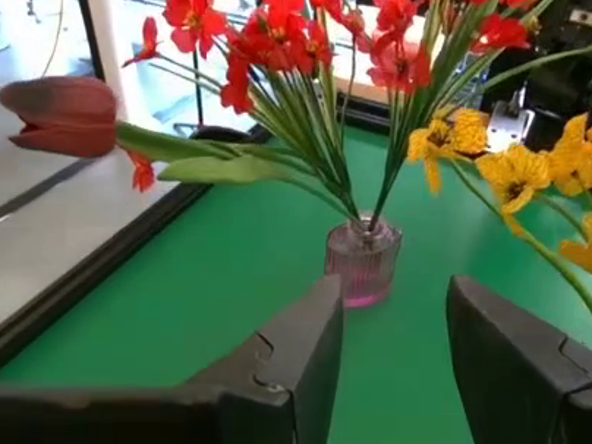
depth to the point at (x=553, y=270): 0.473 m
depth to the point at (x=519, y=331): 0.072 m
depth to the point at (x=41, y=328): 0.401 m
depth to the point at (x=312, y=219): 0.531 m
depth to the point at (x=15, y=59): 2.903 m
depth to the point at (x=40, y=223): 1.789 m
